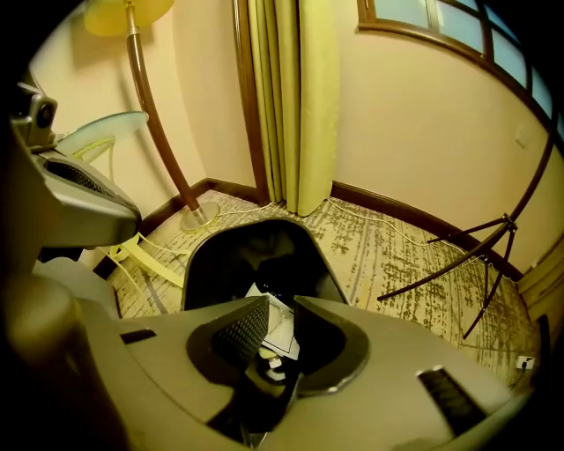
**Question:** Less than 100 millimetres between the lens and the bin at pixel [251, 250]? Answer yes or no.
**Answer:** No

**Question:** Check whether the distance from the camera to the point at [194, 155] exceeds 400 millimetres. Answer yes or no.
**Answer:** Yes

**Question:** How far off is the point at [362, 287] from whoever took this picture?
**Answer:** 422 millimetres

